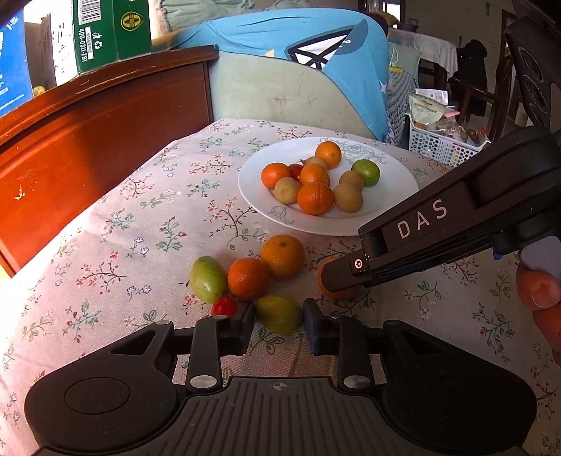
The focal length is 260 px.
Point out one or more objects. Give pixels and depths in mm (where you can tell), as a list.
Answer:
- small red fruit (224,306): 156 mm
- green fruit (207,279): 170 mm
- green box (112,31)
- white plate (252,189): 266 mm
- yellow-green fruit (279,313): 143 mm
- flowered tablecloth (122,224): 253 mm

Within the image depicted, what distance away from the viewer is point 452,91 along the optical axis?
1693 millimetres

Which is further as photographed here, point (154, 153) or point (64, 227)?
point (154, 153)

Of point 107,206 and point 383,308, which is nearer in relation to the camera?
point 383,308

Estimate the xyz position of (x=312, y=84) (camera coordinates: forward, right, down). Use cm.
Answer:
(36.3, 4.9, -25.2)

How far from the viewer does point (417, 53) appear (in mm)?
1267

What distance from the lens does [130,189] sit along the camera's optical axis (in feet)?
0.995

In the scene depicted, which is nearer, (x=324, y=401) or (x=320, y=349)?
(x=324, y=401)

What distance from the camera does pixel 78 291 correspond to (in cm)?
18.3

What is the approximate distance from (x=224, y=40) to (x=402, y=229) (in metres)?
0.480

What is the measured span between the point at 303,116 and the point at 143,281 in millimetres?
357

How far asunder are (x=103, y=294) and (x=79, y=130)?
0.723 ft

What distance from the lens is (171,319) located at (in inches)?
6.77

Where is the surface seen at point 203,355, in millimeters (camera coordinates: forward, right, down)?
(73, -24, 35)

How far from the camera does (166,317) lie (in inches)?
6.79

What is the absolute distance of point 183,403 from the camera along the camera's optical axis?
0.051m

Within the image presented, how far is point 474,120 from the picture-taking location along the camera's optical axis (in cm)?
178.9

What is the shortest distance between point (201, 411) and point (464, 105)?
2.188m
